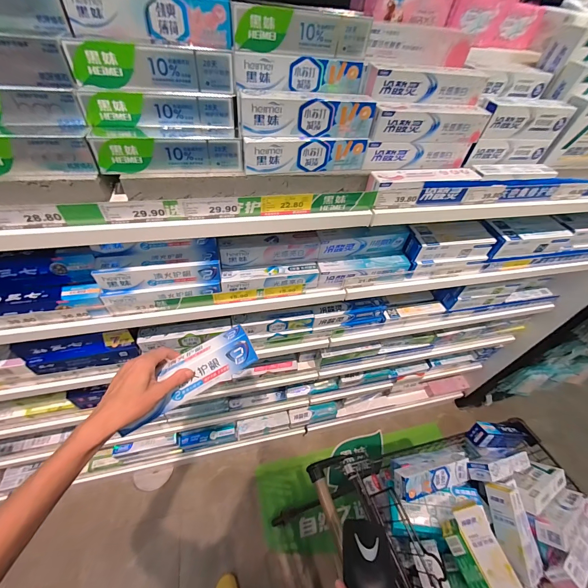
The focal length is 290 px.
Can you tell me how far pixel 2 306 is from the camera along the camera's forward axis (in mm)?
545

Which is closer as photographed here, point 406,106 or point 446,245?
point 406,106

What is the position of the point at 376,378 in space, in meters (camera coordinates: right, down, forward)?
(0.356, 0.367, 1.238)

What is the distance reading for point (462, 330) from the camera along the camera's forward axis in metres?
1.088

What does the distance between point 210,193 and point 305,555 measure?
1.387 m

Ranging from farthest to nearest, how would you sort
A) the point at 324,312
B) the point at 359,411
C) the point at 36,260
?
the point at 359,411 > the point at 324,312 > the point at 36,260

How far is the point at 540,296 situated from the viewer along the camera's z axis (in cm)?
103.9

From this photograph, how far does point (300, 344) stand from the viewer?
2.861 ft

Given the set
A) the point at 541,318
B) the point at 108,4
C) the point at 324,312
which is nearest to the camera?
the point at 108,4

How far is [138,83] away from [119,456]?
4.207 ft

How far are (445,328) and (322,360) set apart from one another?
1.544ft

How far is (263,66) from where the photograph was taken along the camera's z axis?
1.542ft

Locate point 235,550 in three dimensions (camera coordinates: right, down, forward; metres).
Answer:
(-0.235, 1.035, 1.158)

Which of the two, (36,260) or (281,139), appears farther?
(36,260)

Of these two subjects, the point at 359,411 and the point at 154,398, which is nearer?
the point at 154,398

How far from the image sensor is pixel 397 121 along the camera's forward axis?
0.499 metres

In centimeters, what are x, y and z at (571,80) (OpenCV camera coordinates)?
(54.9, -42.2, 56.7)

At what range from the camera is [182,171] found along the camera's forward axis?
48.7 cm

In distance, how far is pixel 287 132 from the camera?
0.479 metres

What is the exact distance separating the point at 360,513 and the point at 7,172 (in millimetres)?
1585

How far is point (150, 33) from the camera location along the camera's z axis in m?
0.424

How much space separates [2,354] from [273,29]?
0.915m

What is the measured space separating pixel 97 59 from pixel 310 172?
13.52 inches
